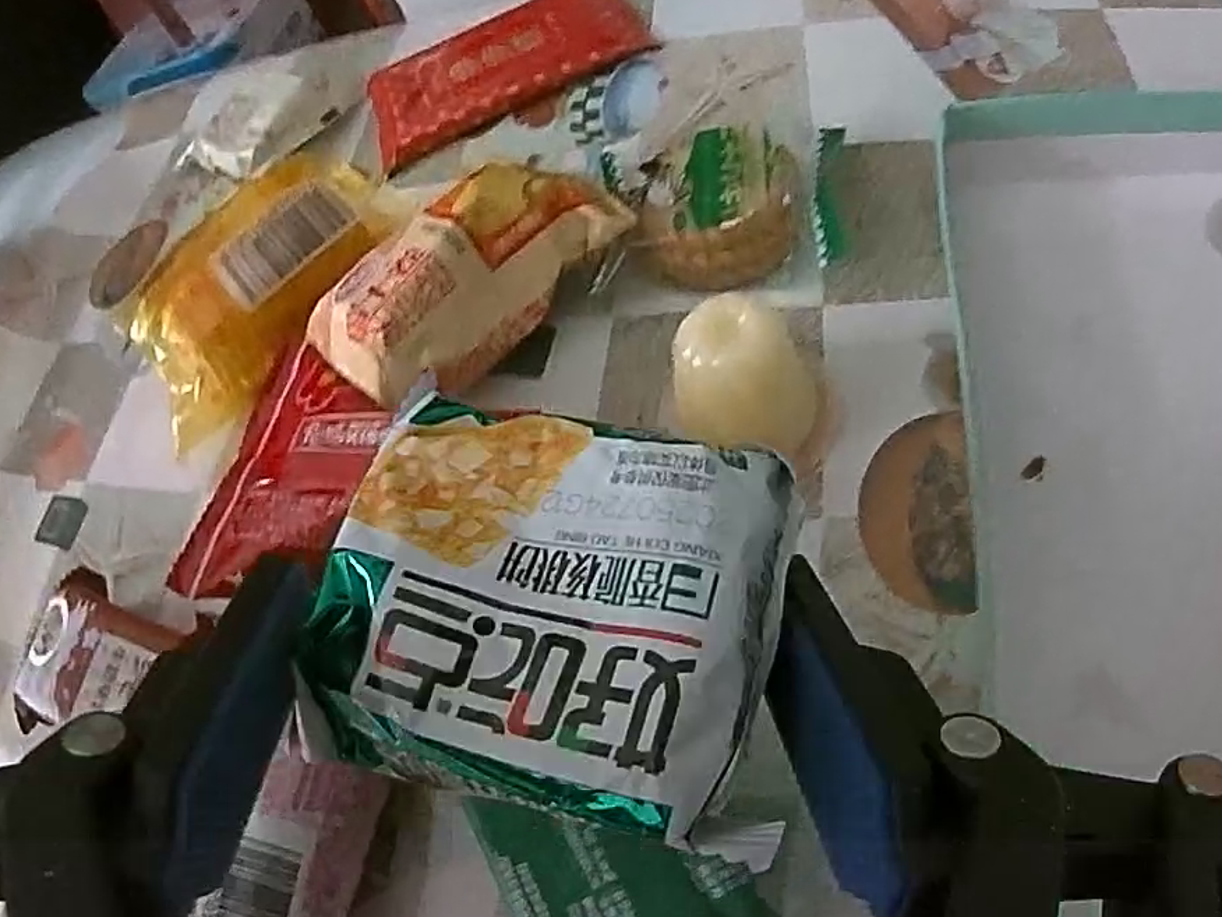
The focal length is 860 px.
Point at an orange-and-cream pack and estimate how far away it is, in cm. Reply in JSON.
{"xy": [465, 277], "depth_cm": 23.0}
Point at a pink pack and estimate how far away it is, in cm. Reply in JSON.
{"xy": [269, 905], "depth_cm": 13.8}
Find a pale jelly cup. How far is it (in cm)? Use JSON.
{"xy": [744, 367], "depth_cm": 18.4}
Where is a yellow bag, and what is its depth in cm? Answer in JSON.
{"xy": [249, 291], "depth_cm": 25.2}
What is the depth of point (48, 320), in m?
0.349
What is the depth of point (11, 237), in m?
0.425
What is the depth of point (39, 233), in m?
0.378
